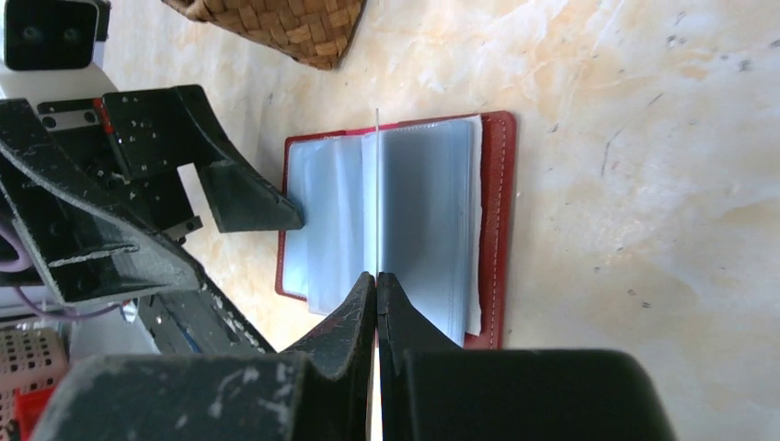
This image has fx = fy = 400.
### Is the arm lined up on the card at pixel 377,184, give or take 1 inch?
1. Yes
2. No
1. Yes

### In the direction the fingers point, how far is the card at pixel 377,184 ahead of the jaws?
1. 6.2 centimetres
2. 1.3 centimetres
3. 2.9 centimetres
1. 6.2 centimetres

